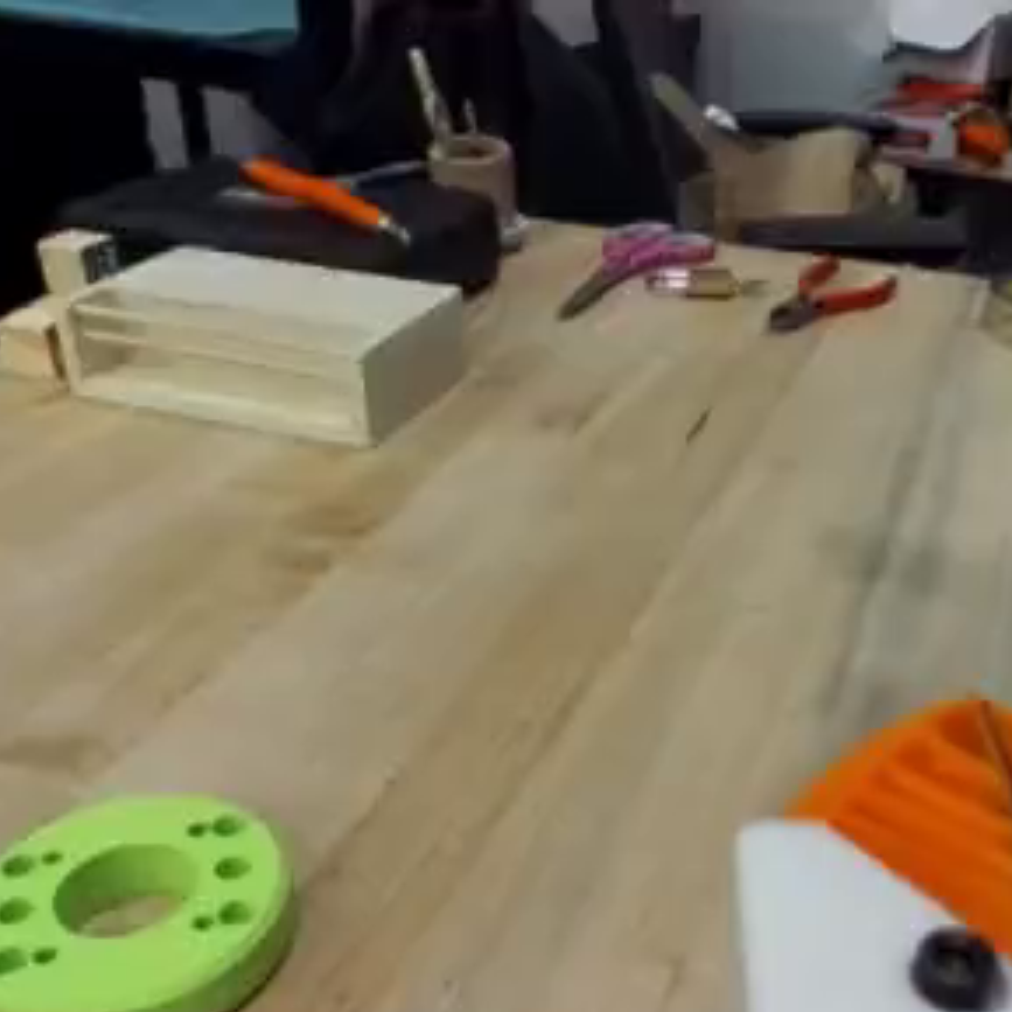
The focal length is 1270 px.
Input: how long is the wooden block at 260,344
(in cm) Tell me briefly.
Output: around 21.0 centimeters
